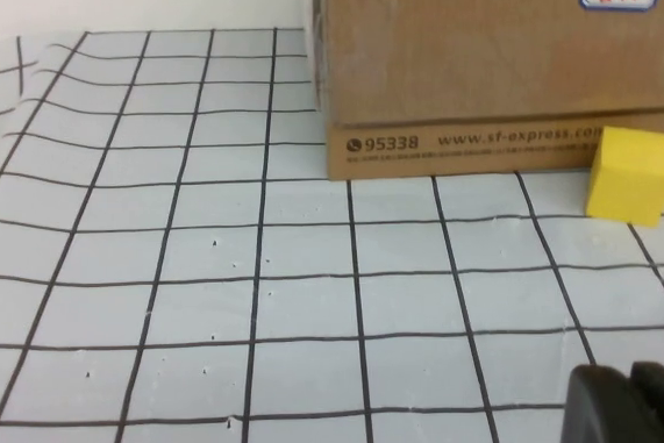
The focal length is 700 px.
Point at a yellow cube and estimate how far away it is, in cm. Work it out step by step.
Position in the image: (633, 176)
Edges: (625, 221), (641, 130)
Size in the image = √((641 - 625)² + (221 - 130)²) = 92 px
Real size ≈ 4.8 cm
Depth = focal length × real size / size in the image = 700 × 4.8 / 92 = 36.5 cm
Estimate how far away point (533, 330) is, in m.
0.313
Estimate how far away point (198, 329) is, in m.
0.315
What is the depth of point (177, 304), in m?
0.328
